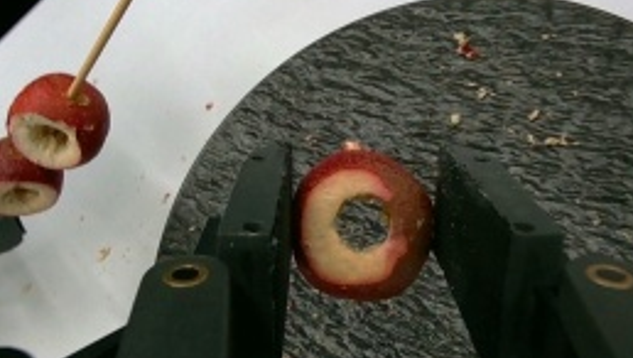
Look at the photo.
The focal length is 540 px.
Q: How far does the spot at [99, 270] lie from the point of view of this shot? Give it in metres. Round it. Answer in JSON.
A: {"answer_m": 0.26}
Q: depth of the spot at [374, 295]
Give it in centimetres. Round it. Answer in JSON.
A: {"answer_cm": 10}
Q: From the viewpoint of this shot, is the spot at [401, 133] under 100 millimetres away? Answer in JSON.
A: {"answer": false}
